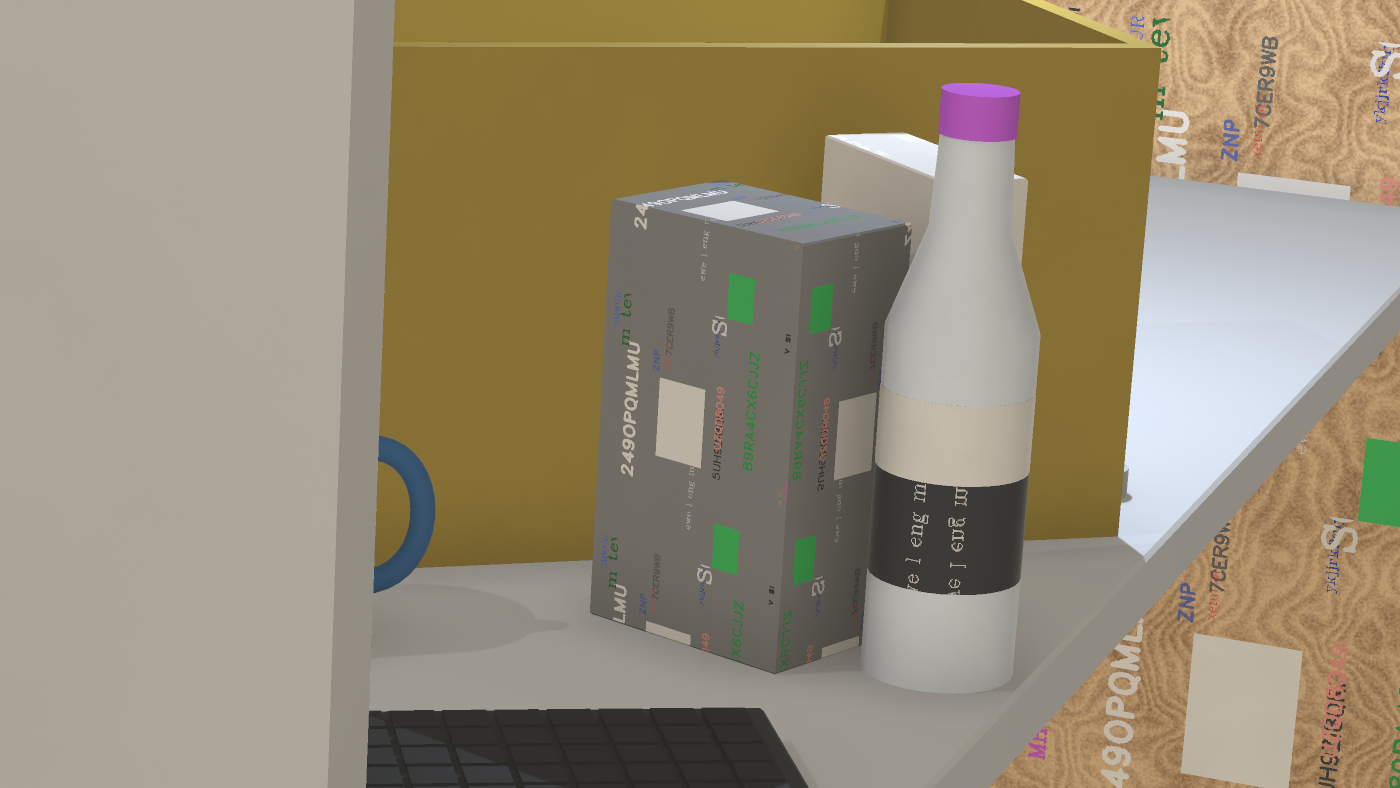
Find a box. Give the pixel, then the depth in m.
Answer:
(741, 419), 1.440 m

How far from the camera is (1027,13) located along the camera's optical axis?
5.615 feet

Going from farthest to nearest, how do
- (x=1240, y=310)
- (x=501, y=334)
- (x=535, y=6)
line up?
(x=1240, y=310)
(x=535, y=6)
(x=501, y=334)

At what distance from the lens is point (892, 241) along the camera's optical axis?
1449mm

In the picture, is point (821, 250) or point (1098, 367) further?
point (1098, 367)

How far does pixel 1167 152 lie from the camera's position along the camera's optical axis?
247.6 centimetres

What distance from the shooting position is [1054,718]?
2593mm

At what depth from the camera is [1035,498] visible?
1.642 m

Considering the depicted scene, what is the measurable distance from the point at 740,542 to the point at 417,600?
14.8cm

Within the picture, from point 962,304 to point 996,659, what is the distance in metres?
0.143

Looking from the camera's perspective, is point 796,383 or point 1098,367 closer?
point 796,383

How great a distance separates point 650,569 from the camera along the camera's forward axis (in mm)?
1484

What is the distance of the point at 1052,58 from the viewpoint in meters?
1.589

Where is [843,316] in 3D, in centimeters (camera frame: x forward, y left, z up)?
(143.5, -5.5, 3.0)

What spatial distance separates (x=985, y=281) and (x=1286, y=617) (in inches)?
45.73

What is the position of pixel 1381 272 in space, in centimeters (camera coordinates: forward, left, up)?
(223.0, -40.8, 7.3)

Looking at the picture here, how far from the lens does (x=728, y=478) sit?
1.450 meters

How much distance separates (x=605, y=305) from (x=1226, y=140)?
0.994m
